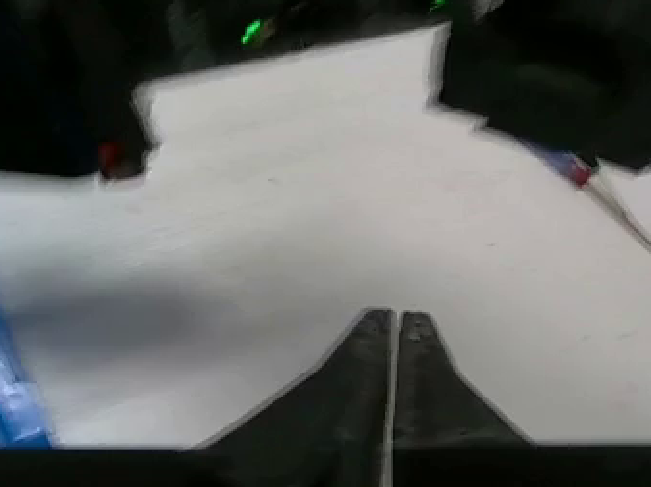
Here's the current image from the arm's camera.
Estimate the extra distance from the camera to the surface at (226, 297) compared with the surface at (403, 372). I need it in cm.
35.8 cm
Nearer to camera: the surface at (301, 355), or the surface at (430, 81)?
the surface at (301, 355)
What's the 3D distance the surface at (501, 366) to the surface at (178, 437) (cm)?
21.6 cm
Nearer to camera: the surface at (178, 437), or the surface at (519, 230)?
the surface at (178, 437)
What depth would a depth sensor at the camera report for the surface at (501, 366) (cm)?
50.7 cm
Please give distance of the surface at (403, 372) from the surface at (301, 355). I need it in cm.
36.5 cm
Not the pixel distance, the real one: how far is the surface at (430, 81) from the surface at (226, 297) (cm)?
23.0 cm
